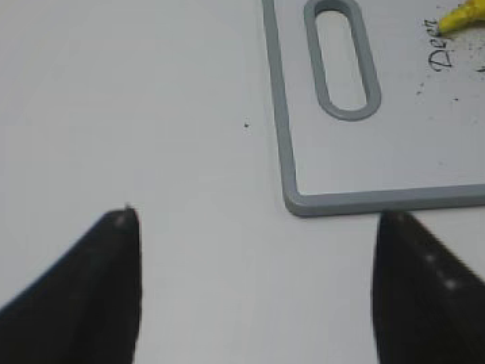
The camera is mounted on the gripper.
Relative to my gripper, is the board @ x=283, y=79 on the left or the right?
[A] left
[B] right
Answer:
B
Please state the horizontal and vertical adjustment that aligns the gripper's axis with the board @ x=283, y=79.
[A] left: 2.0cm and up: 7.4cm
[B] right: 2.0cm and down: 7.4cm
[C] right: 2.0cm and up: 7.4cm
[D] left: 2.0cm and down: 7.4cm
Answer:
B
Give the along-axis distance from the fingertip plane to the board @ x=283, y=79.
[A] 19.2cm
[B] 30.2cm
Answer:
B
